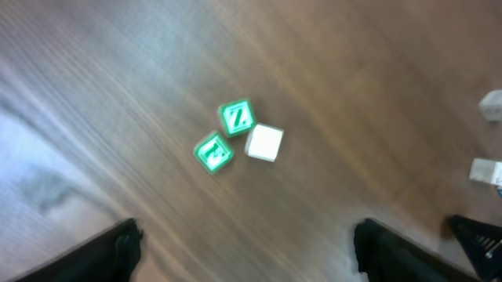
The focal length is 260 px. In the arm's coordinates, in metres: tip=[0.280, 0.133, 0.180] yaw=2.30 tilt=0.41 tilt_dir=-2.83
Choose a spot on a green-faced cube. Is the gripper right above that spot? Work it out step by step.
Green-faced cube: at (213, 152)
Spot straight below the gripper: (221, 162)
Offset right in the image ≈ -0.008 m
Offset up in the image ≈ 0.011 m
Image right, in the arm's axes = (cos(yaw), sin(yaw)) = (cos(2.30), sin(2.30)) = (-0.666, 0.746)
Image up, in the arm's axes = (-sin(yaw), cos(yaw)) = (-0.746, -0.666)
Move = offset right × image right + offset up × image up = -0.008 × (-0.666, 0.746) + 0.011 × (-0.746, -0.666) = (-0.003, -0.013) m
New position = tip + move = (0.280, 0.133) + (-0.003, -0.013) = (0.277, 0.120) m
Distance to move = √((-0.003)² + (-0.013)²) = 0.013 m
Lined up (within 0.02 m)? 0.013 < 0.02, so yes
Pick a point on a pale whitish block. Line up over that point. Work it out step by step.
Pale whitish block: at (265, 135)
Spot straight below the gripper: (221, 162)
Offset right in the image ≈ 0.044 m
Offset up in the image ≈ 0.027 m
Image right, in the arm's axes = (cos(yaw), sin(yaw)) = (cos(2.30), sin(2.30)) = (-0.666, 0.746)
Image up, in the arm's axes = (-sin(yaw), cos(yaw)) = (-0.746, -0.666)
Move = offset right × image right + offset up × image up = 0.044 × (-0.666, 0.746) + 0.027 × (-0.746, -0.666) = (-0.049, 0.015) m
New position = tip + move = (0.280, 0.133) + (-0.049, 0.015) = (0.231, 0.148) m
Distance to move = √((-0.049)² + 0.015²) = 0.051 m
Lined up to begin with (within 0.02 m)? 0.051 ≥ 0.02, so no
